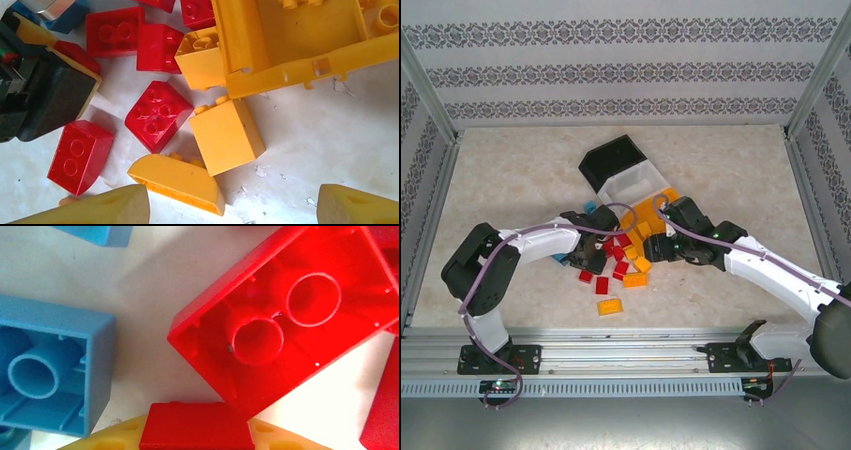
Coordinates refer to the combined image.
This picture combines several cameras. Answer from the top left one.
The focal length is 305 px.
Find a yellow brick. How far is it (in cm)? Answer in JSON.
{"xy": [225, 134], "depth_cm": 18.4}
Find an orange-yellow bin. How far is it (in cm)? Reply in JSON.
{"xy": [231, 11], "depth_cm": 17.7}
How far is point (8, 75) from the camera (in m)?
0.15
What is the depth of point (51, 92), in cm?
18.1
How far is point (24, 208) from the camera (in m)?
0.27
